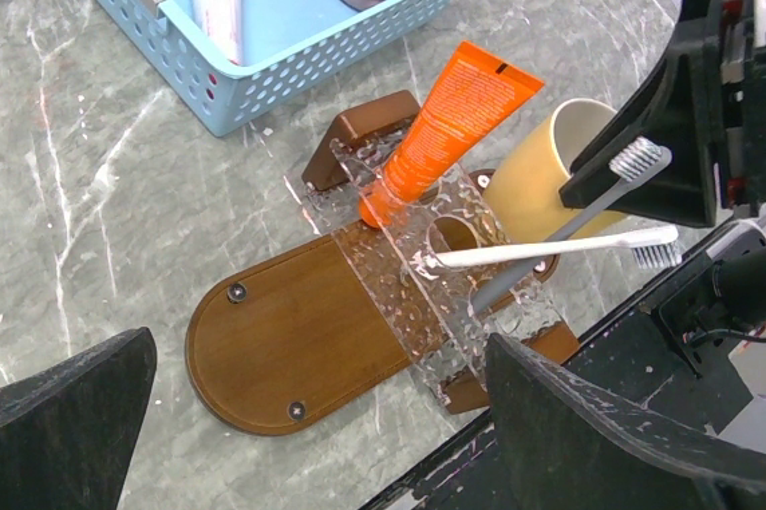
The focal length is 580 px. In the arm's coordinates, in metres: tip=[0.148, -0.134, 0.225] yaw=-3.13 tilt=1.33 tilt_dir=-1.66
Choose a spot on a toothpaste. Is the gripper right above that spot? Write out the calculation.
Toothpaste: pixel (222, 8)
Spot straight below the gripper: (195, 448)
Offset right in the picture ≈ -0.018 m (measured parallel to the ground, though from here the point appears right of the landing spot)
Offset up in the picture ≈ 0.304 m
Picture right, in the arm's axes = (cos(yaw), sin(yaw)) = (cos(-3.13), sin(-3.13)) = (-1.000, -0.012)
Picture up, in the arm's axes = (-sin(yaw), cos(yaw)) = (0.012, -1.000)
Move = offset right × picture right + offset up × picture up = -0.018 × (-1.000, -0.012) + 0.304 × (0.012, -1.000) = (0.022, -0.304) m
New position = tip + move = (0.148, -0.134) + (0.022, -0.304) = (0.170, -0.438) m
Distance to move = √(0.022² + (-0.304)²) = 0.305 m
Lined up (within 0.02 m)? 0.305 ≥ 0.02, so no
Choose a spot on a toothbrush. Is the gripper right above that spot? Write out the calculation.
Toothbrush: pixel (644, 158)
Spot straight below the gripper: (195, 448)
Offset right in the picture ≈ 0.177 m
Offset up in the picture ≈ 0.125 m
Picture right, in the arm's axes = (cos(yaw), sin(yaw)) = (cos(-3.13), sin(-3.13)) = (-1.000, -0.012)
Picture up, in the arm's axes = (-sin(yaw), cos(yaw)) = (0.012, -1.000)
Move = offset right × picture right + offset up × picture up = 0.177 × (-1.000, -0.012) + 0.125 × (0.012, -1.000) = (-0.175, -0.127) m
New position = tip + move = (0.148, -0.134) + (-0.175, -0.127) = (-0.027, -0.261) m
Distance to move = √((-0.175)² + (-0.127)²) = 0.216 m
Lined up (within 0.02 m)? 0.216 ≥ 0.02, so no
